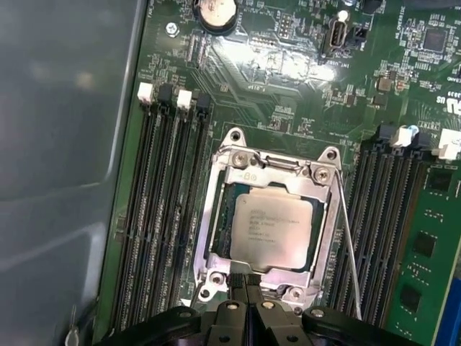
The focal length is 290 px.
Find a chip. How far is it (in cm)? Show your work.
Position in the image: (425, 241)
Opposite edges: (421, 254), (427, 234)
Size in pixels = √((427 - 421)² + (254 - 234)²) = 21 px
Real size ≈ 1.1 cm
Depth = focal length × real size / size in pixels = 290 × 1.1 / 21 = 15.2 cm
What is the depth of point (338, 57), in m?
0.160
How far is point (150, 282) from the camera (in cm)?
16.7
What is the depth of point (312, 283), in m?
0.166
